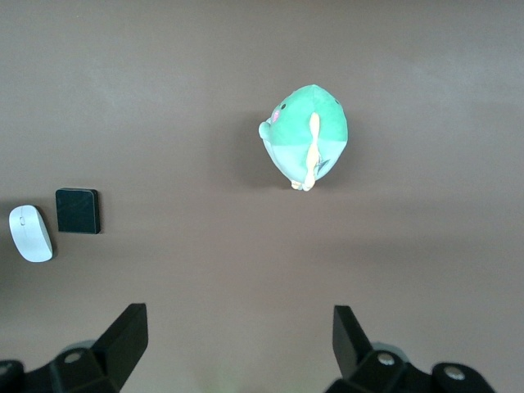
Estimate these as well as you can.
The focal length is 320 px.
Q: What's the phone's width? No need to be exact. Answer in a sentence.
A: Measured across, the phone comes to 8 centimetres.
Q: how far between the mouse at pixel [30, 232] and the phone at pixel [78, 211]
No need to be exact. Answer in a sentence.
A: The distance separating the mouse and the phone is roughly 10 centimetres.
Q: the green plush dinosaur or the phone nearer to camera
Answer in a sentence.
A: Looking at the green plush dinosaur and the phone, what sits nearer the lens is the green plush dinosaur.
